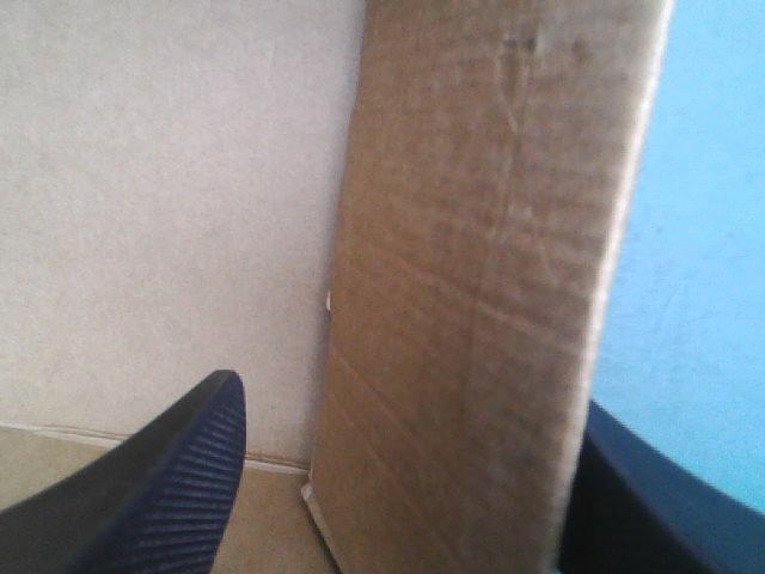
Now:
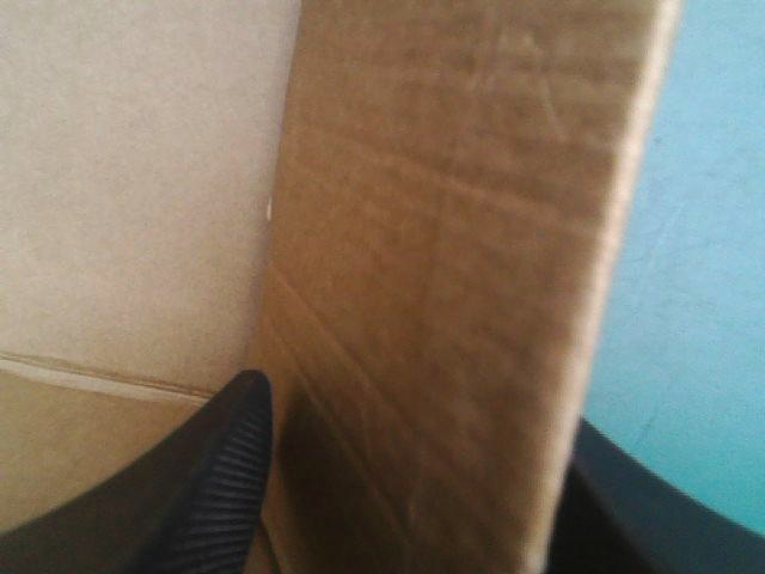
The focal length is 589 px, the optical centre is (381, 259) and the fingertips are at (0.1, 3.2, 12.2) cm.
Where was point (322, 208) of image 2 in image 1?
[377, 308]
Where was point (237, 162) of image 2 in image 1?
[294, 260]
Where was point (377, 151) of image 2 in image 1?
[420, 270]
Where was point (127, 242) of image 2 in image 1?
[203, 332]
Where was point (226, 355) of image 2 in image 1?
[291, 425]
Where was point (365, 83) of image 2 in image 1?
[407, 215]
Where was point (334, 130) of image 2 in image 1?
[383, 247]
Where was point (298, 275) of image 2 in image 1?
[358, 360]
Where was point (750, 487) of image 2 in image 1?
out of view
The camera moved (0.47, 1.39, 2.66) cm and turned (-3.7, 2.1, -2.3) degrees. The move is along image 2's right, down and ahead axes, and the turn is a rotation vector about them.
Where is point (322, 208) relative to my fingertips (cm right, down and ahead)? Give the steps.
In image 1: (377, 308)
Lens distortion: small
Without the rotation = (377, 308) rotated by (3.7, -2.1, 2.3) degrees = (354, 269)
Disparity in y = 269 - 208 = 61 px
Pixels from centre = 269 - 259 = 10 px
Depth = (focal length * move down - pixels from centre * move ahead) / disparity = (589 * 1.39 - 10 * 2.66) / 61 = (818.71 - 26.6) / 61 = 792.11 / 61 = 13.0 cm
Right of the camera = (x - centre x) * depth / focal length = (322 - 381) * 13.0 / 589 = -1.3 cm
Down from the camera = (y - centre y) * depth / focal length = (208 - 259) * 13.0 / 589 = -1.1 cm
Offset = (right, down, depth) - fingertips = (-1.3, -1.1, 13.0) - (0.1, 3.2, 12.2) = (-1.4, -4.3, 0.8) cm
Would the fingertips close on that exact spot? no
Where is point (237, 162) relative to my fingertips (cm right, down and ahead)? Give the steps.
In image 1: (294, 260)
Lens distortion: small
Without the rotation = (294, 260) rotated by (3.7, -2.1, 2.3) degrees = (272, 218)
Disparity in y = 218 - 162 = 56 px
Pixels from centre = 218 - 259 = -41 px
Depth = (focal length * move down - pixels from centre * move ahead) / disparity = (589 * 1.39 - (-41) * 2.66) / 56 = (818.71 - (-109.06)) / 56 = 927.77 / 56 = 16.6 cm
Right of the camera = (x - centre x) * depth / focal length = (237 - 381) * 16.6 / 589 = -4.1 cm
Down from the camera = (y - centre y) * depth / focal length = (162 - 259) * 16.6 / 589 = -2.7 cm
Offset = (right, down, depth) - fingertips = (-4.1, -2.7, 16.6) - (0.1, 3.2, 12.2) = (-4.2, -5.9, 4.4) cm
Would the fingertips close on that exact spot? no
